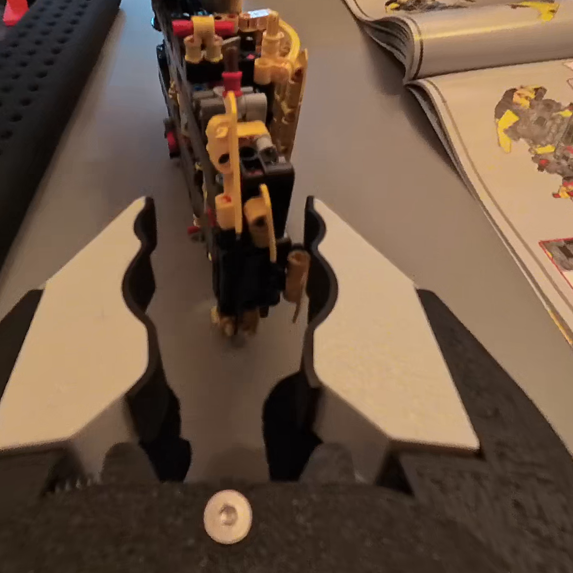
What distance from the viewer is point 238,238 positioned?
12.0 centimetres

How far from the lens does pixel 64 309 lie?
8.2 centimetres

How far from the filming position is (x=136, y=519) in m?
0.051

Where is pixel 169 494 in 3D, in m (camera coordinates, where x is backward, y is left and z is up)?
(-0.054, 0.016, -0.026)

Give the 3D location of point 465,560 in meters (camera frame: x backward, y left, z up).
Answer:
(-0.053, -0.020, -0.031)

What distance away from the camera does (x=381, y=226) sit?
244 millimetres

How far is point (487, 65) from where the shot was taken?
320 millimetres

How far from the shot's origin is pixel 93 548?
0.158 ft

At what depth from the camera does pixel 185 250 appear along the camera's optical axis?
0.749 ft

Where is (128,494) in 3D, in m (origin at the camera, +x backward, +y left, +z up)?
(-0.053, 0.021, -0.026)

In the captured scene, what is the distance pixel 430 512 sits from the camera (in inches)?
2.22

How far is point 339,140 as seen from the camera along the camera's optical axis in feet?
0.948
